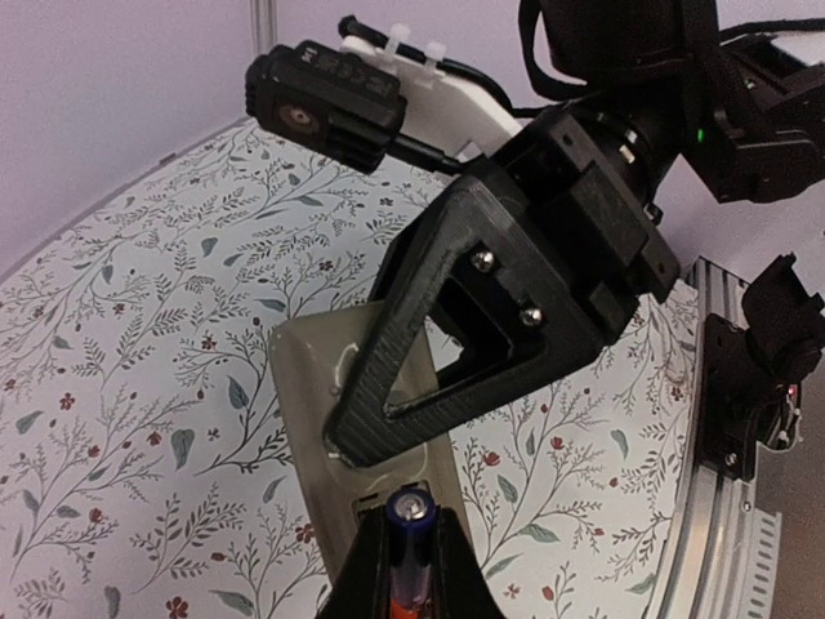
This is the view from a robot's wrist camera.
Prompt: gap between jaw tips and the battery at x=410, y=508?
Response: My estimate: 1.4 centimeters.

